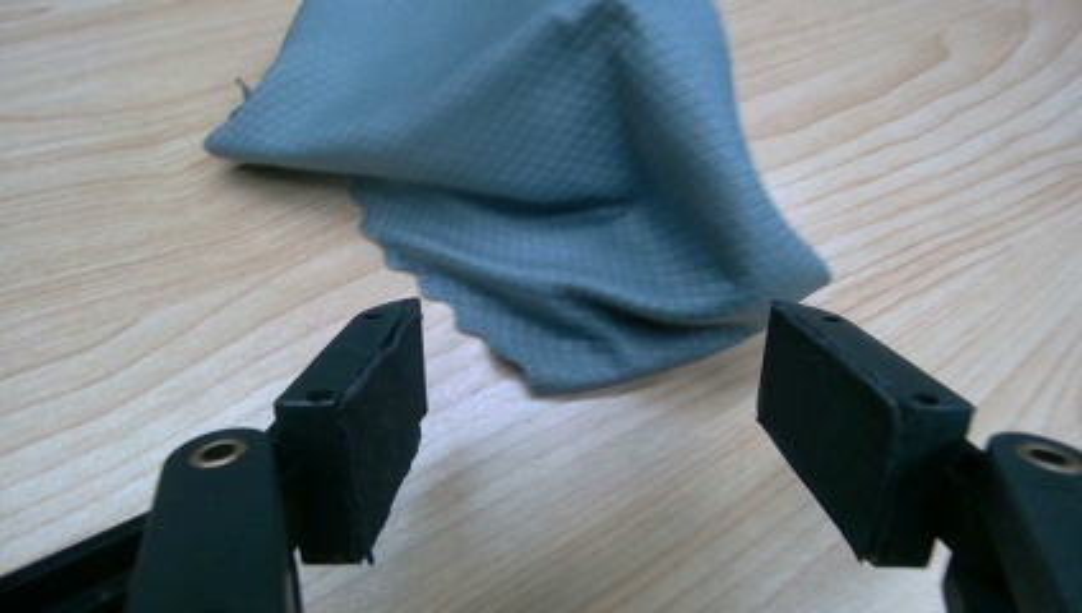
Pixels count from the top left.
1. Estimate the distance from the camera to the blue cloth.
14.1 cm
